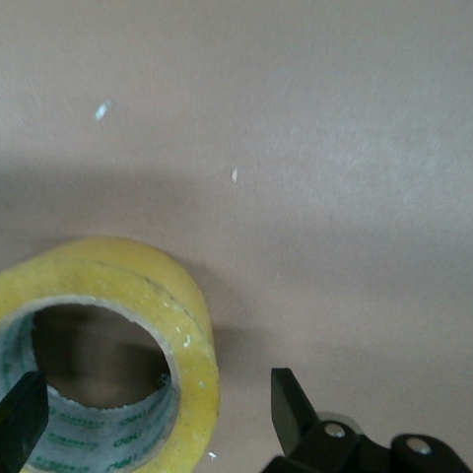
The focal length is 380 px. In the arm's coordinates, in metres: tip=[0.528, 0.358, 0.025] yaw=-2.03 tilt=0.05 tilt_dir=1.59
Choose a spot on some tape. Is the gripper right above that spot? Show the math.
Tape: pixel (159, 434)
Spot straight below the gripper: (164, 354)
Gap right in the picture ≈ 0.001 m
Gap up in the picture ≈ -0.017 m
Picture right, in the arm's axes = (cos(yaw), sin(yaw)) = (cos(-2.03), sin(-2.03)) = (-0.443, -0.896)
Picture up, in the arm's axes = (-sin(yaw), cos(yaw)) = (0.896, -0.443)
Move = gap right × picture right + gap up × picture up = 0.001 × (-0.443, -0.896) + (-0.017) × (0.896, -0.443) = (-0.016, 0.007) m
Goal = tip + move = (0.528, 0.358) + (-0.016, 0.007) = (0.512, 0.365) m
Distance to move = √((-0.016)² + 0.007²) = 0.017 m
Lined up (within 0.02 m)? 0.017 < 0.02, so yes
